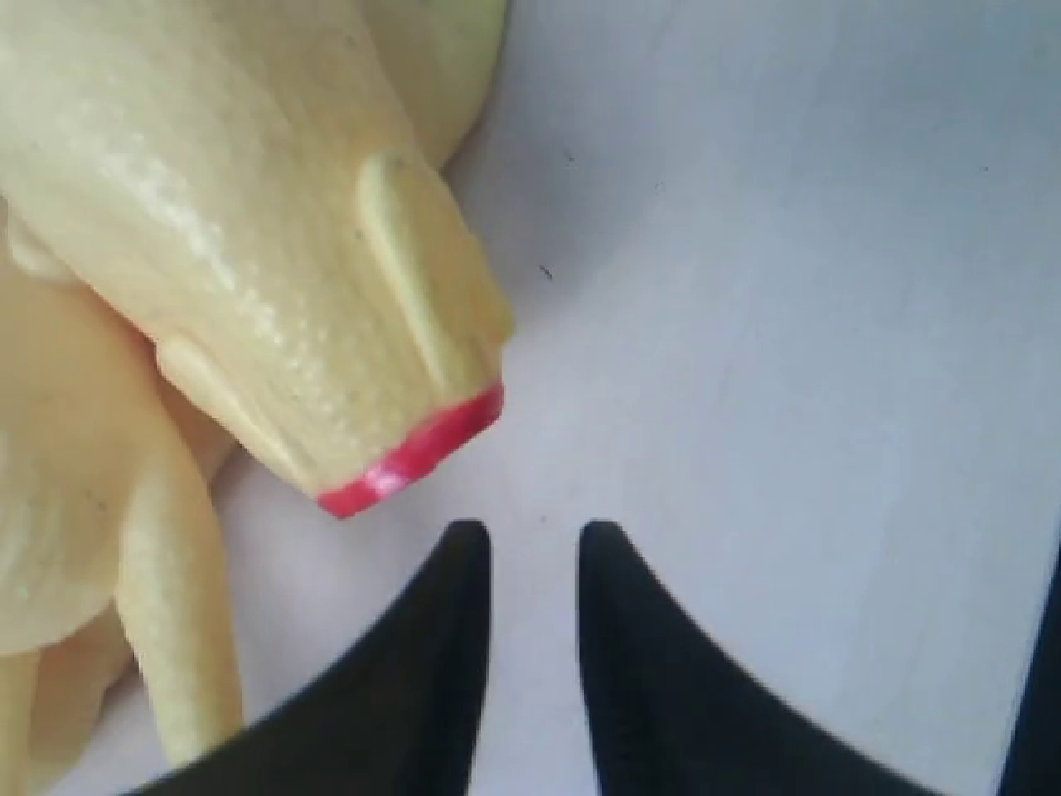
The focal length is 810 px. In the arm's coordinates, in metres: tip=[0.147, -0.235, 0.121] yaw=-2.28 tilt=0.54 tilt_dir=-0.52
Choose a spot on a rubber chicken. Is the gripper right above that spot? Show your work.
Rubber chicken: at (219, 165)
Where the gripper would land: (581, 538)
Gap right in the picture: about -0.061 m
Gap up in the picture: about 0.071 m
Picture right, in the arm's axes = (cos(yaw), sin(yaw)) = (cos(-2.28), sin(-2.28)) = (-0.651, -0.759)
Picture up, in the arm's axes = (-sin(yaw), cos(yaw)) = (0.759, -0.651)
Move = gap right * picture right + gap up * picture up = -0.061 * (-0.651, -0.759) + 0.071 * (0.759, -0.651) = (0.094, 0.000) m
New position = tip + move = (0.147, -0.235) + (0.094, 0.000) = (0.241, -0.235) m
Length of the move = sqrt(0.094^2 + 0.000^2) = 0.094 m
Lined up (within 0.02 m)? 0.094 >= 0.02, so no
